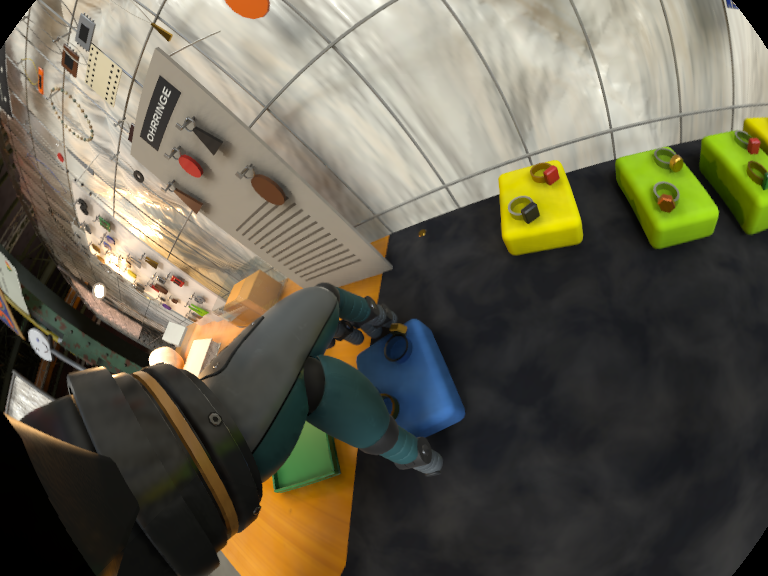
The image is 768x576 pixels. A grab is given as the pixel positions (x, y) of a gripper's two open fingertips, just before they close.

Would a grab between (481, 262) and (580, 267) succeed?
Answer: No

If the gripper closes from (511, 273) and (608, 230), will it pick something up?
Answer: No

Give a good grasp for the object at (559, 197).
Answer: [[494, 218], [585, 198]]

